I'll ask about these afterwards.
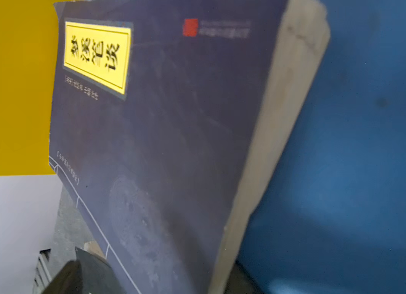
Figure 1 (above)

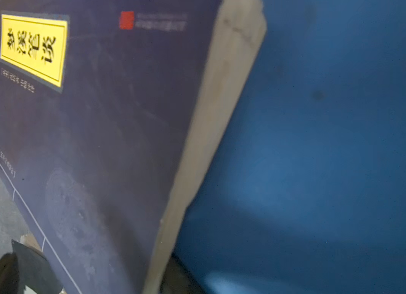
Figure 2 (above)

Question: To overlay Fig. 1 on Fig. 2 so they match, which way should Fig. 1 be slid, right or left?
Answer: Left.

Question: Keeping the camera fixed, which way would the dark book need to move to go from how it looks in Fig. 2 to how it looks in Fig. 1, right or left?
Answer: Right.

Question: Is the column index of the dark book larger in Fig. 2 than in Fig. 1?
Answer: No.

